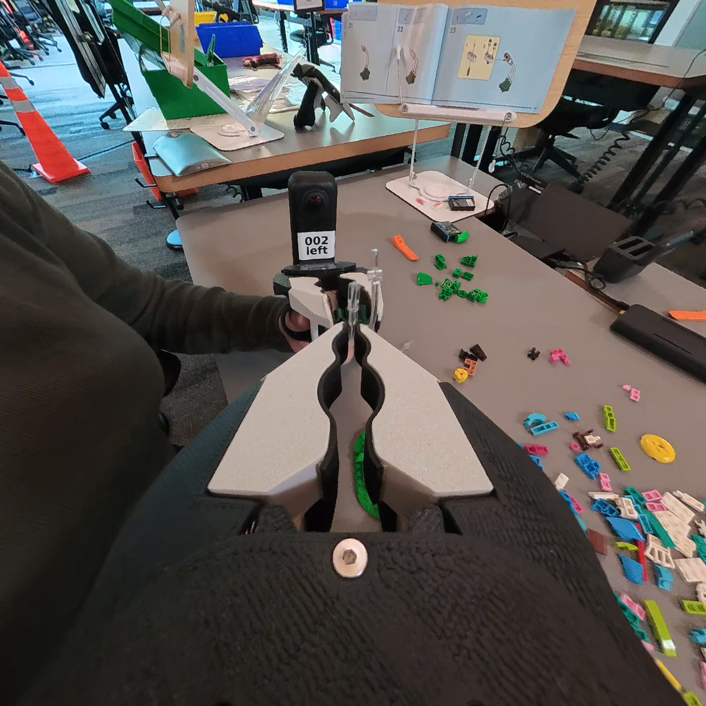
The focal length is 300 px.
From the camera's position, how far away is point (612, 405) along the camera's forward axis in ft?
1.20

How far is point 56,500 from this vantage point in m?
0.18

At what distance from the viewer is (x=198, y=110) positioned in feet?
2.74

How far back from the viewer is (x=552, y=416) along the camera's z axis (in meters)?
0.36

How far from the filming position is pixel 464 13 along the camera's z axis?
0.49 metres

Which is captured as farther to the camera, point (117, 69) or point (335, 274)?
point (117, 69)

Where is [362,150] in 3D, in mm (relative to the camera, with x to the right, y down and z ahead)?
(24, -505, 738)

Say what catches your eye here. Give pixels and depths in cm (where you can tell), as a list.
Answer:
- grey table (382,236): 59.9 cm
- orange separator (405,247): 56.0 cm
- open instruction booklet (450,49): 51.3 cm
- clear thin rod (353,305)

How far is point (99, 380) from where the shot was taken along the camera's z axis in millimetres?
225

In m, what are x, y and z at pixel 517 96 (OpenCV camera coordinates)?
(0.293, -0.456, 0.527)

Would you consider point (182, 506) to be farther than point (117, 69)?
No

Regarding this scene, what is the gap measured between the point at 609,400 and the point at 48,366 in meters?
0.55

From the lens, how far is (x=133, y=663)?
40 millimetres

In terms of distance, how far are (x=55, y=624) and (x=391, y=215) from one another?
711 mm

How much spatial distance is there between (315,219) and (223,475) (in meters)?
0.27

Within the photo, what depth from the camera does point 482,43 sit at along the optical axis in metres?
0.50

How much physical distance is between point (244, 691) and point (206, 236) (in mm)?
692

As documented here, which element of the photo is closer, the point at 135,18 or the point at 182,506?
the point at 182,506
